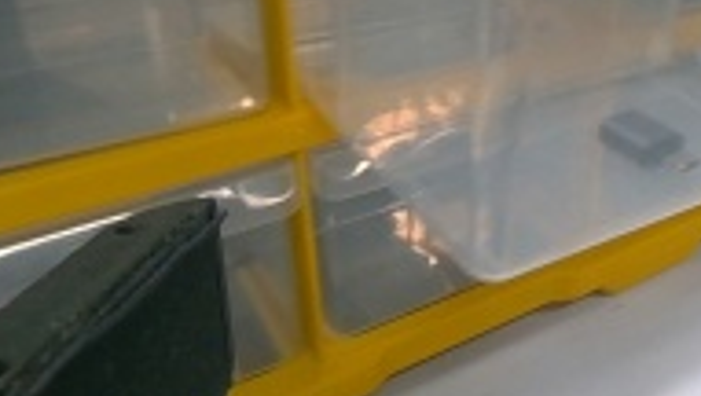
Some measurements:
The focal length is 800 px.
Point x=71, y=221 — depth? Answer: 8.5 in
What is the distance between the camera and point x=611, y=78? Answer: 5.9 in
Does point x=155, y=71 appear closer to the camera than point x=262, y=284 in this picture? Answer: yes
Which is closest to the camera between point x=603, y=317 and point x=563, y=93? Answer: point x=563, y=93
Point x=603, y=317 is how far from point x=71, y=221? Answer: 8.2 in
